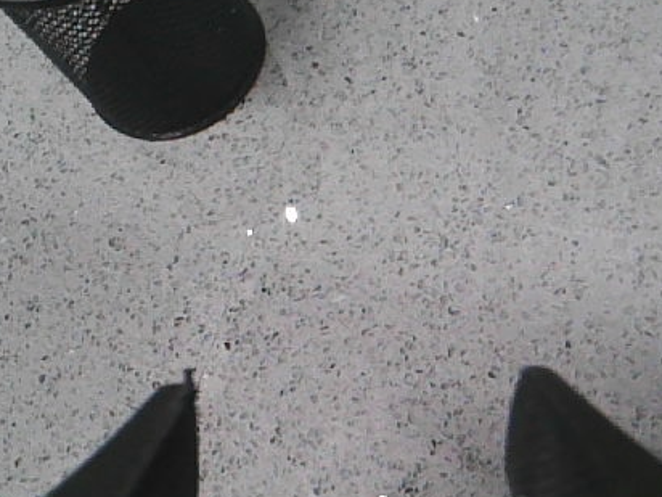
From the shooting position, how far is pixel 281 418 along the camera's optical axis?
278 millimetres

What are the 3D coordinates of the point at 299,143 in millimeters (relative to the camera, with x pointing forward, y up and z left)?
(318, 42, 13)

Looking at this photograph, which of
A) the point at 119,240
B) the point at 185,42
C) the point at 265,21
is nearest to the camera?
the point at 185,42

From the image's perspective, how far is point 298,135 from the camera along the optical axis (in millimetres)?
320

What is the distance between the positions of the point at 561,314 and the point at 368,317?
6.7cm

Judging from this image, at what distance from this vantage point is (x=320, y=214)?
0.998 feet

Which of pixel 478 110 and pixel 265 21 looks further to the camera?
pixel 265 21

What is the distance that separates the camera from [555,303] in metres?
0.271

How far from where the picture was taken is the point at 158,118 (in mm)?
320

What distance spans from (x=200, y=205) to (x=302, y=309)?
0.064 metres

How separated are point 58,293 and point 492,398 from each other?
0.173m

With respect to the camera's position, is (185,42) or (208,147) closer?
(185,42)

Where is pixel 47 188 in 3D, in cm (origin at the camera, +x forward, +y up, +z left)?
(33.8, 2.5, 12.0)

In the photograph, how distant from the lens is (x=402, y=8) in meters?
0.331

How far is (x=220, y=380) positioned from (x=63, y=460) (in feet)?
0.207

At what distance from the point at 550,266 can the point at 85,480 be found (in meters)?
0.216

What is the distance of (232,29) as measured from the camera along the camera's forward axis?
1.019 feet

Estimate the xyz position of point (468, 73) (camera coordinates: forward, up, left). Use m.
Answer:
(0.312, 0.070, -0.055)

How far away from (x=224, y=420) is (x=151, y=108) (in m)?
0.125

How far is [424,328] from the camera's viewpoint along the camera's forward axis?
27.9 centimetres

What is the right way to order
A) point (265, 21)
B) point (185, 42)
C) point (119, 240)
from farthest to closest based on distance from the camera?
1. point (265, 21)
2. point (119, 240)
3. point (185, 42)

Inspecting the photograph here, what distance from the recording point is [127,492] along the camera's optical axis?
0.084m

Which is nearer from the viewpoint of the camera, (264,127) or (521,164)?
(521,164)
